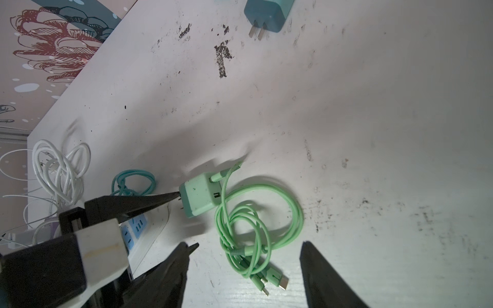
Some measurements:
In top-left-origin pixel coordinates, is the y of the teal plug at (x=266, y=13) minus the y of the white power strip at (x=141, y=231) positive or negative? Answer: negative
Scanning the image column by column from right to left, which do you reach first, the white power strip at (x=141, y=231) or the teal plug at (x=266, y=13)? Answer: the teal plug
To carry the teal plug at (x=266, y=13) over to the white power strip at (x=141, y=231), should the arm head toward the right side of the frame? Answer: no
